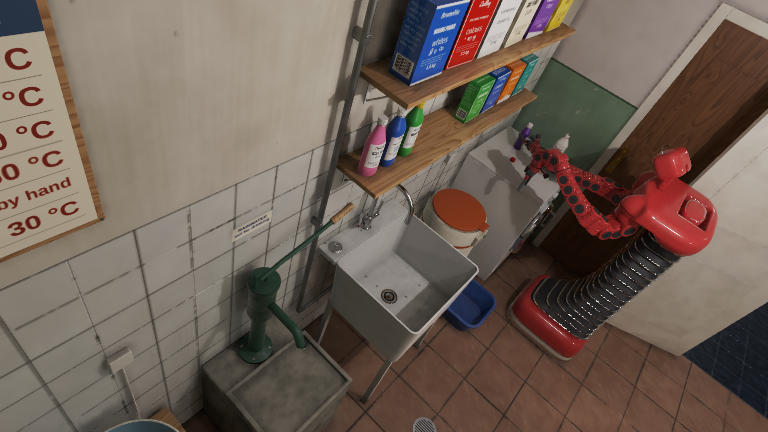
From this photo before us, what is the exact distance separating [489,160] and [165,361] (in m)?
2.156

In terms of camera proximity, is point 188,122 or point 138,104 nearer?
point 138,104

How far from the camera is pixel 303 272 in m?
2.102

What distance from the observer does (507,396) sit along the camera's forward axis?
107.28 inches

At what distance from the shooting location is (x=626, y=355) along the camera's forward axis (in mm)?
3199

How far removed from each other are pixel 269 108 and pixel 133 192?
395 mm

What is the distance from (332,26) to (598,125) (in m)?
2.455

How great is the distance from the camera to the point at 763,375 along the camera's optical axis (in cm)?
343.0

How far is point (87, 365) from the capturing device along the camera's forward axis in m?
1.293

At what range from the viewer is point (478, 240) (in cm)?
259.6

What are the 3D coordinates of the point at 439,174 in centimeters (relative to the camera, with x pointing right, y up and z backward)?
(34.9, 26.1, -278.1)

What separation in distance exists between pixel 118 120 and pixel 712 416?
3.858 m

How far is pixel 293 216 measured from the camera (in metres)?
1.671

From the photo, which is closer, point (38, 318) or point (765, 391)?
point (38, 318)

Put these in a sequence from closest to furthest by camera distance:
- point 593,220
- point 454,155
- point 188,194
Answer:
point 188,194 < point 593,220 < point 454,155

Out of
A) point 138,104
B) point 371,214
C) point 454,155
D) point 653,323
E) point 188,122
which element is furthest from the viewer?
point 653,323

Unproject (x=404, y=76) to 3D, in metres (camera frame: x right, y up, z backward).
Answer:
(0.063, 0.429, -1.358)

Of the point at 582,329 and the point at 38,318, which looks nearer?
the point at 38,318

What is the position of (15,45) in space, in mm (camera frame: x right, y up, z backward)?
(-546, 252, -654)

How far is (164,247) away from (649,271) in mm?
2353

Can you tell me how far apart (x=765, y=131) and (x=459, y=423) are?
7.220 feet

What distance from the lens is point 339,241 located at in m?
2.078

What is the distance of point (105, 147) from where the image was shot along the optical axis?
888 mm
